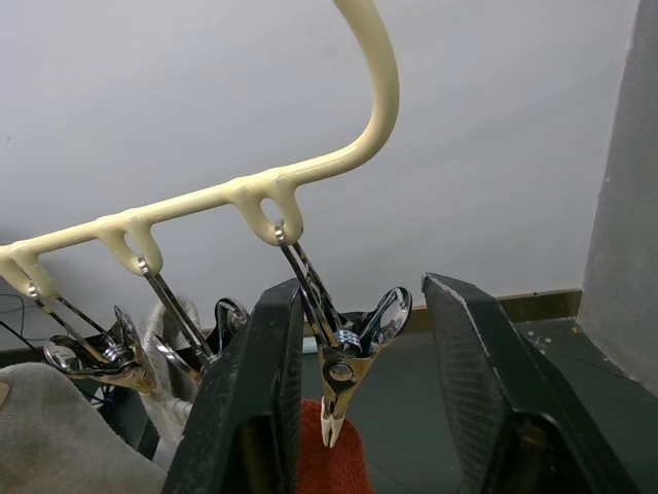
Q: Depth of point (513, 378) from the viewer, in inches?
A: 2.5
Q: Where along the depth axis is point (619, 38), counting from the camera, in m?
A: 0.701
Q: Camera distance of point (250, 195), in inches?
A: 4.5
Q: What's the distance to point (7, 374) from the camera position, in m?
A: 0.207
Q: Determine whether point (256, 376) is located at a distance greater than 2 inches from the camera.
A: Yep.
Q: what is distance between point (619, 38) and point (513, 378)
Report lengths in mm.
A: 890
